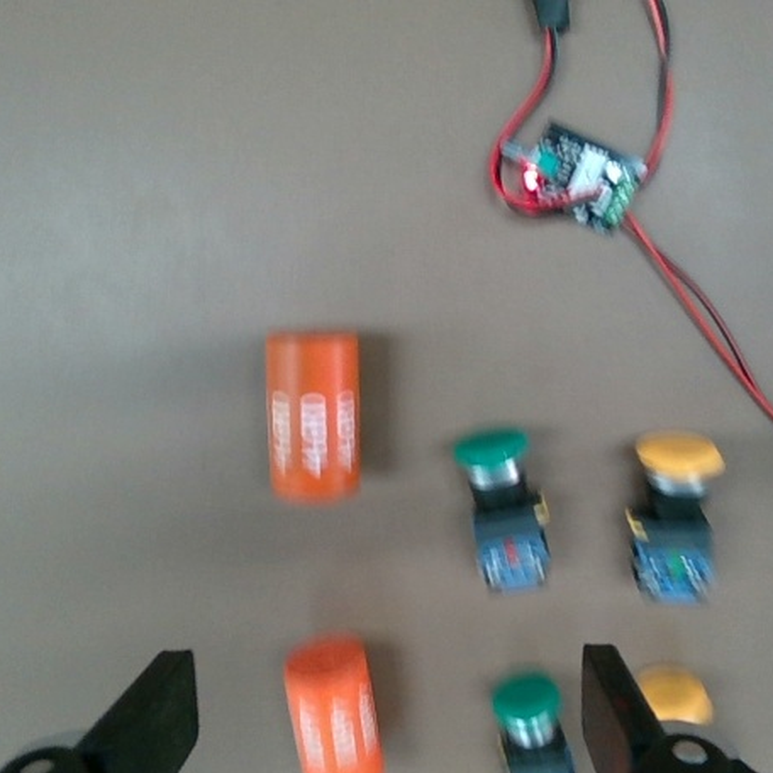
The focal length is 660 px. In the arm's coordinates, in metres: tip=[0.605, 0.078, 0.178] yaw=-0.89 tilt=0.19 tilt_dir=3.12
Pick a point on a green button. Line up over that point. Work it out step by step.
Green button: pixel (494, 448)
Where the gripper would land: (455, 461)
Gap right in the picture: about 0.018 m
Gap up in the picture: about 0.007 m
Picture right, in the arm's axes = (cos(yaw), sin(yaw)) = (cos(-0.89), sin(-0.89)) = (0.629, -0.777)
Picture up, in the arm's axes = (-sin(yaw), cos(yaw)) = (0.777, 0.629)
Move = gap right * picture right + gap up * picture up = 0.018 * (0.629, -0.777) + 0.007 * (0.777, 0.629) = (0.017, -0.010) m
Target = tip + move = (0.605, 0.078) + (0.017, -0.010) = (0.622, 0.068) m
Length of the move = sqrt(0.017^2 + (-0.010)^2) = 0.01972 m
Already lined up (within 0.02 m)? 0.01972 < 0.02, so yes
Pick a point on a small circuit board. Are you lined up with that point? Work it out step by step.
Small circuit board: pixel (600, 177)
Where the gripper would land: (455, 461)
Gap right in the picture: about 0.066 m
Gap up in the picture: about 0.133 m
Picture right, in the arm's axes = (cos(yaw), sin(yaw)) = (cos(-0.89), sin(-0.89)) = (0.629, -0.777)
Picture up, in the arm's axes = (-sin(yaw), cos(yaw)) = (0.777, 0.629)
Move = gap right * picture right + gap up * picture up = 0.066 * (0.629, -0.777) + 0.133 * (0.777, 0.629) = (0.145, 0.032) m
Target = tip + move = (0.605, 0.078) + (0.145, 0.032) = (0.750, 0.110) m
Length of the move = sqrt(0.145^2 + 0.032^2) = 0.148 m
Lined up (within 0.02 m)? 0.148 >= 0.02, so no
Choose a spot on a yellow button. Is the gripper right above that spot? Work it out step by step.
Yellow button: pixel (678, 456)
Where the gripper would land: (455, 461)
Gap right in the picture: about 0.107 m
Gap up in the picture: about 0.002 m
Picture right, in the arm's axes = (cos(yaw), sin(yaw)) = (cos(-0.89), sin(-0.89)) = (0.629, -0.777)
Picture up, in the arm's axes = (-sin(yaw), cos(yaw)) = (0.777, 0.629)
Move = gap right * picture right + gap up * picture up = 0.107 * (0.629, -0.777) + 0.002 * (0.777, 0.629) = (0.069, -0.082) m
Target = tip + move = (0.605, 0.078) + (0.069, -0.082) = (0.674, -0.004) m
Length of the move = sqrt(0.069^2 + (-0.082)^2) = 0.107 m
Lined up (within 0.02 m)? 0.107 >= 0.02, so no
